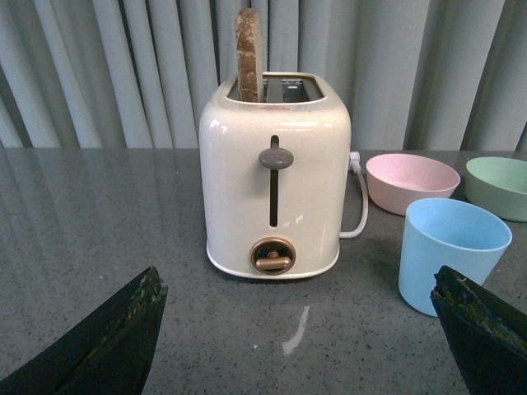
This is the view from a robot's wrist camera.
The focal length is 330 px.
Is the pink bowl located at x=401, y=178 situated to the left of the gripper?
[A] No
[B] Yes
A
Seen in this image, does the gripper lie left or right of the blue cup located at x=454, y=234?
[A] left
[B] right
A
which direction in depth does the blue cup located at x=454, y=234 travel to get to the pink bowl located at x=401, y=178: farther from the camera or closer to it?
[A] closer
[B] farther
B
